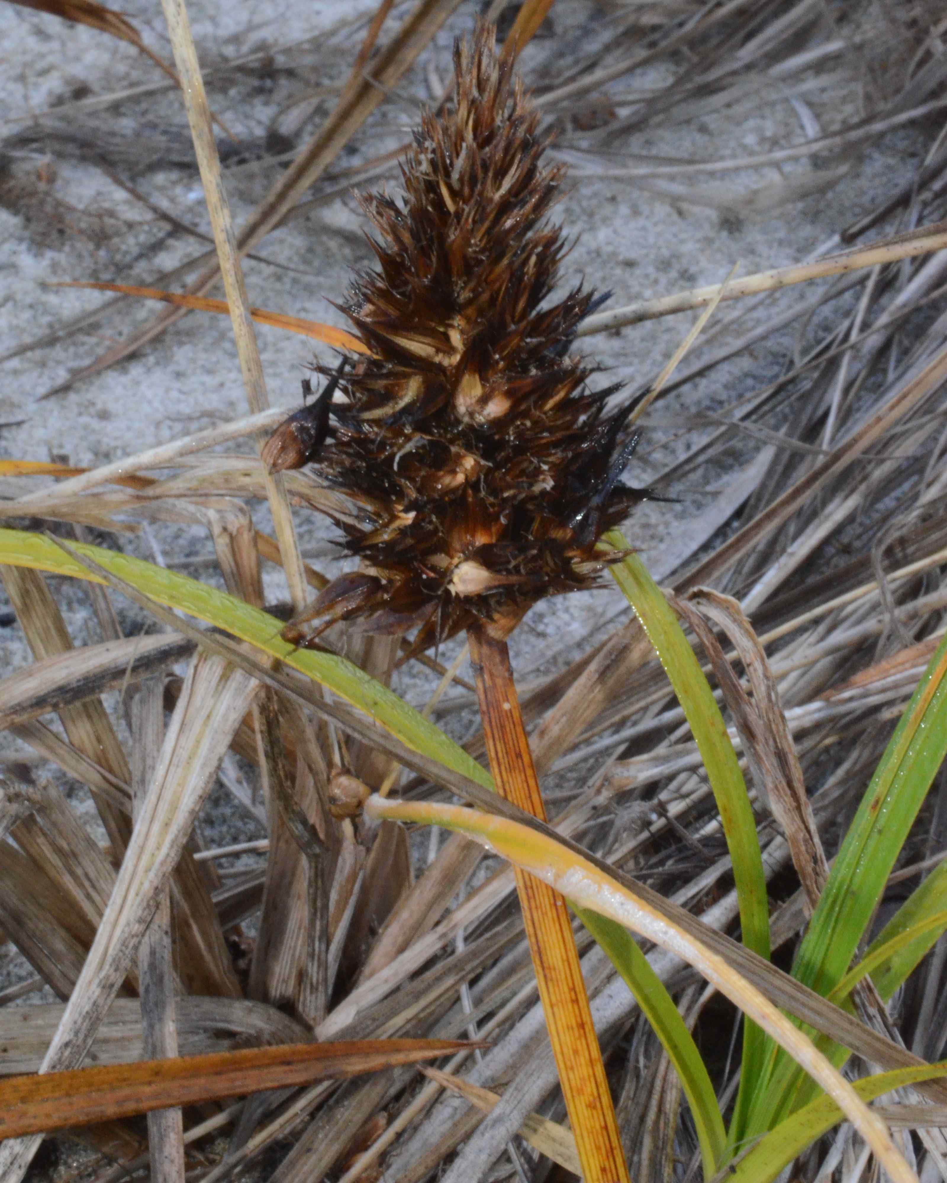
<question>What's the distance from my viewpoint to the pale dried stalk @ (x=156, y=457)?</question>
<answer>16.3 centimeters.</answer>
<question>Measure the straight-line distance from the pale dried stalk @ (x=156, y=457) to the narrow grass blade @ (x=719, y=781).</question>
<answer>6.4 centimeters.</answer>
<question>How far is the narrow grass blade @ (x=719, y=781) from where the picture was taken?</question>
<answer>14.4 centimeters.</answer>
